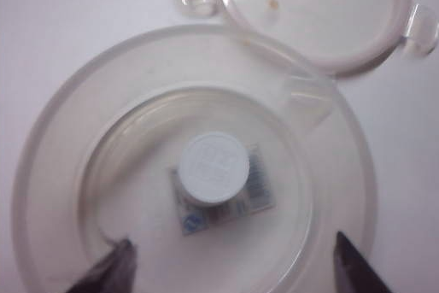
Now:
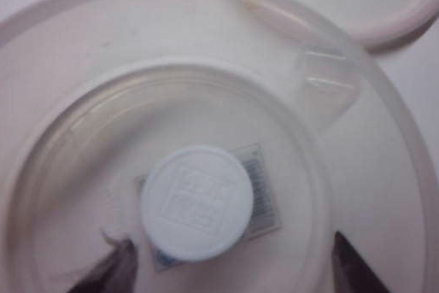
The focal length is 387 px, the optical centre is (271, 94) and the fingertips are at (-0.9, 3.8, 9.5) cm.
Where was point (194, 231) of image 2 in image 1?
[212, 184]
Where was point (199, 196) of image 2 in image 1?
[215, 163]
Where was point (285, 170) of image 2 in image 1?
[278, 163]
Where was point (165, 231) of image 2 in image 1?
[194, 184]
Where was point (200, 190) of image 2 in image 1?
[215, 160]
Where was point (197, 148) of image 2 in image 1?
[213, 133]
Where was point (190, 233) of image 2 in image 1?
[210, 185]
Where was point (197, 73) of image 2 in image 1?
[212, 93]
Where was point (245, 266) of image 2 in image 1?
[249, 234]
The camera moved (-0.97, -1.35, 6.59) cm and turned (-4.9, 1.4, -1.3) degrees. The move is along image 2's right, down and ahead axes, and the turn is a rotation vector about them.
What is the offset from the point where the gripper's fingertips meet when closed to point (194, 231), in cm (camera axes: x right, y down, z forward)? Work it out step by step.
Same point in image 1: (212, 184)
Lens distortion: small
With the camera's turn undone = (212, 184) rotated by (4.9, -1.4, 1.3) degrees = (202, 149)
Shift in y = 149 − 231 = -82 px
Pixels from centre = 149 − 94 = 55 px
Depth = (focal length × move down − pixels from centre × move ahead) ÷ shift = (387 × (-1.35) − 55 × 6.59) ÷ (-82) = (-522.45 − 362.45) ÷ (-82) = -884.9 ÷ (-82) = 10.8 cm
Right of the camera = (x − centre x) × depth ÷ focal length = (194 − 271) × 10.8 ÷ 387 = -2.1 cm
Down from the camera = (y − centre y) × depth ÷ focal length = (231 − 94) × 10.8 ÷ 387 = 3.8 cm
Offset = (right, down, depth) − fingertips = (-2.1, 3.8, 10.8) − (-0.9, 3.8, 9.5) = (-1.2, 0.0, 1.3) cm
Between the fingers? maybe
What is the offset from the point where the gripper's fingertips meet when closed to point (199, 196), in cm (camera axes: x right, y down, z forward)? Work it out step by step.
Same point in image 1: (215, 163)
Lens distortion: small
With the camera's turn undone = (215, 163) rotated by (4.9, -1.4, 1.3) degrees = (205, 128)
Shift in y = 128 − 196 = -68 px
Pixels from centre = 128 − 94 = 34 px
Depth = (focal length × move down − pixels from centre × move ahead) ÷ shift = (387 × (-1.35) − 34 × 6.59) ÷ (-68) = (-522.45 − 224.06) ÷ (-68) = -746.51 ÷ (-68) = 11.0 cm
Right of the camera = (x − centre x) × depth ÷ focal length = (199 − 271) × 11.0 ÷ 387 = -2.0 cm
Down from the camera = (y − centre y) × depth ÷ focal length = (196 − 94) × 11.0 ÷ 387 = 2.9 cm
Offset = (right, down, depth) − fingertips = (-2.0, 2.9, 11.0) − (-0.9, 3.8, 9.5) = (-1.1, -0.9, 1.5) cm
Between the fingers? no
